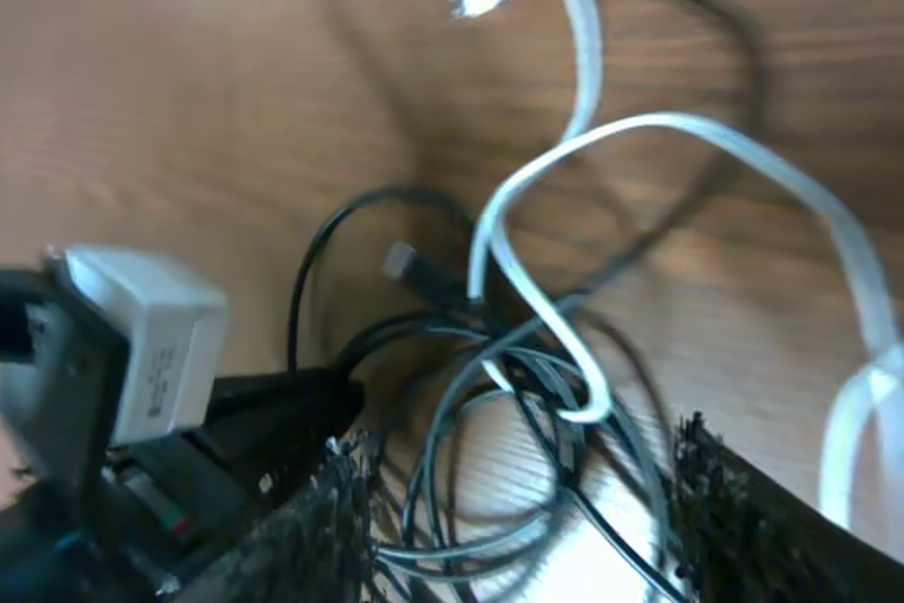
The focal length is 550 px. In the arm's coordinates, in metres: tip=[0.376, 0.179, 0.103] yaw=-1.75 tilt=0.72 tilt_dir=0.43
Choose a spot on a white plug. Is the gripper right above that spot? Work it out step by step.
White plug: at (161, 304)
Spot straight below the gripper: (643, 437)
Gap right in the image ≈ -0.085 m
Gap up in the image ≈ 0.036 m
Image right, in the arm's axes = (cos(yaw), sin(yaw)) = (cos(-1.75), sin(-1.75)) = (-0.178, -0.984)
Image up, in the arm's axes = (-sin(yaw), cos(yaw)) = (0.984, -0.178)
Move = gap right · image right + gap up · image up = -0.085 · (-0.178, -0.984) + 0.036 · (0.984, -0.178) = (0.051, 0.077) m
Target = tip + move = (0.376, 0.179) + (0.051, 0.077) = (0.427, 0.256) m
Distance to move = √(0.051² + 0.077²) = 0.092 m
Lined up (within 0.02 m)? 0.092 ≥ 0.02, so no
